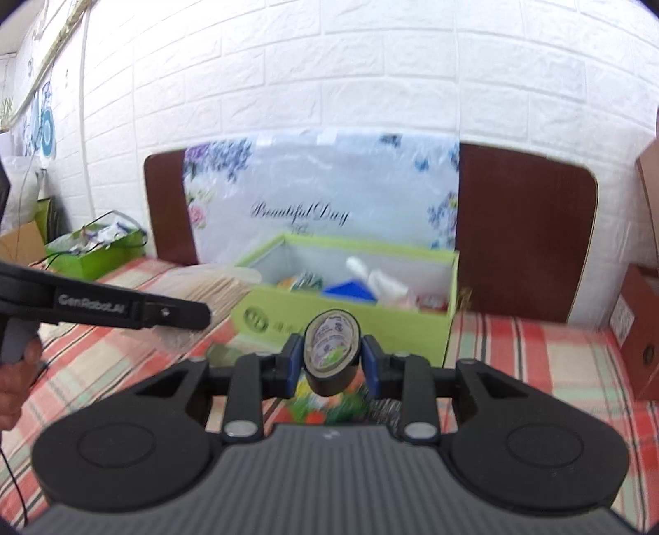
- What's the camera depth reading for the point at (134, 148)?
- about 59.6 cm
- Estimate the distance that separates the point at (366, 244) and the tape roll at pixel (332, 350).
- about 32.1 cm
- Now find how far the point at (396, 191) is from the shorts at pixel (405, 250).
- no shorts visible
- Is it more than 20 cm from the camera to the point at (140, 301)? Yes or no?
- no
